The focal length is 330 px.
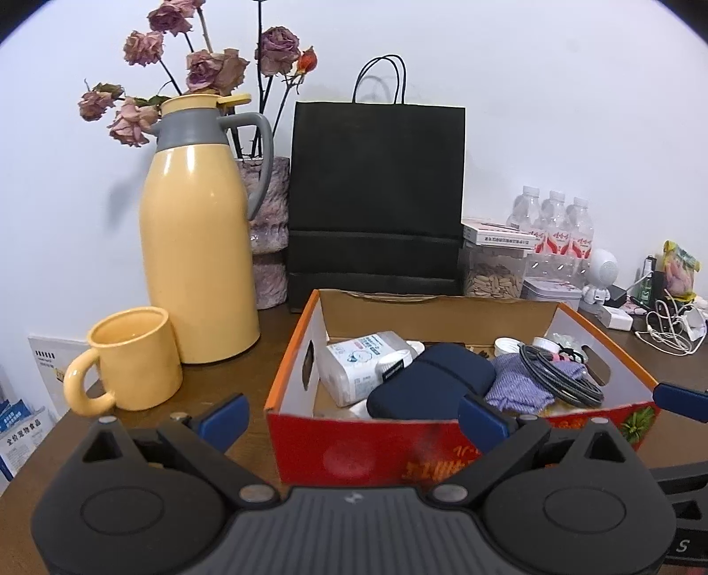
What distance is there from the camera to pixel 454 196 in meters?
0.427

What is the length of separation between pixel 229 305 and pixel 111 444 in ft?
0.956

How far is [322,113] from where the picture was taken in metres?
0.402

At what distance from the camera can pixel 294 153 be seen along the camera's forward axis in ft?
1.380

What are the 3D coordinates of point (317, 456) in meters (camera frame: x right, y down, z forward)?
(-0.023, 0.086, 0.194)

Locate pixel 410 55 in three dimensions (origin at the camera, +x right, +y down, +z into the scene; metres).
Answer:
(0.099, -0.464, 0.435)

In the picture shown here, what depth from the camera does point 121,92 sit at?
32.5 centimetres

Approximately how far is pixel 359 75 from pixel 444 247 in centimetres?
31.6

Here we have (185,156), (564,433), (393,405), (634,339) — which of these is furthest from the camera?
(634,339)

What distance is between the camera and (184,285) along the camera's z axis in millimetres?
315

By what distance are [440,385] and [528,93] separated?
0.581 metres

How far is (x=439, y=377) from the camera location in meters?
0.249

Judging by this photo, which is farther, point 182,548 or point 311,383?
point 311,383

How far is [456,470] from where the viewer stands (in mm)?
198

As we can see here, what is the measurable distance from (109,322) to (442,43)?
2.196ft

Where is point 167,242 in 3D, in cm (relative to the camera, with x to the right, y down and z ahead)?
(-19.6, -8.1, 29.6)

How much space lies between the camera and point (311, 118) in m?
0.404

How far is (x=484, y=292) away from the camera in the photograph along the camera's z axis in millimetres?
478

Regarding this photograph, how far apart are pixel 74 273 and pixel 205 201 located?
0.623m

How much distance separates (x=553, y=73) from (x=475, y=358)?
0.608 m

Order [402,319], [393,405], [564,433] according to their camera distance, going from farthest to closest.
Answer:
[402,319] → [393,405] → [564,433]

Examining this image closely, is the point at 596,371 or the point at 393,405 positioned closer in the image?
the point at 393,405

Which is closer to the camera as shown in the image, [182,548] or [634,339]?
[182,548]
